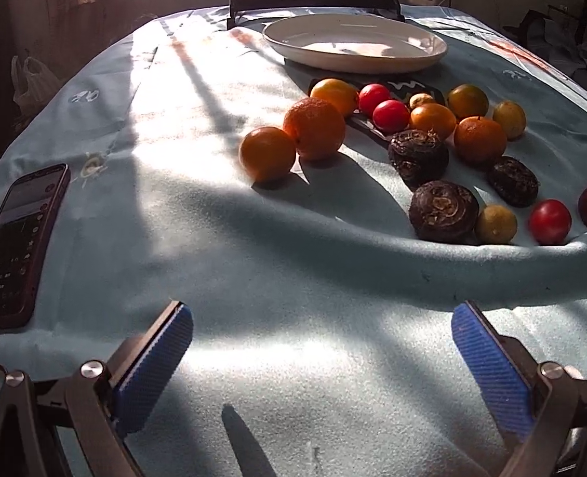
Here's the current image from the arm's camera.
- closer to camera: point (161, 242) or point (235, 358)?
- point (235, 358)
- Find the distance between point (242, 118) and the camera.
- 27.4 cm
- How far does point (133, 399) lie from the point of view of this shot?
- 7.1 cm
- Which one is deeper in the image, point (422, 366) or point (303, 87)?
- point (303, 87)
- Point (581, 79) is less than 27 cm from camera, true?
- no
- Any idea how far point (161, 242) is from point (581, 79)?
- 130.4 cm
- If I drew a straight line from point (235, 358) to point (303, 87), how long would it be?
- 28.2 cm
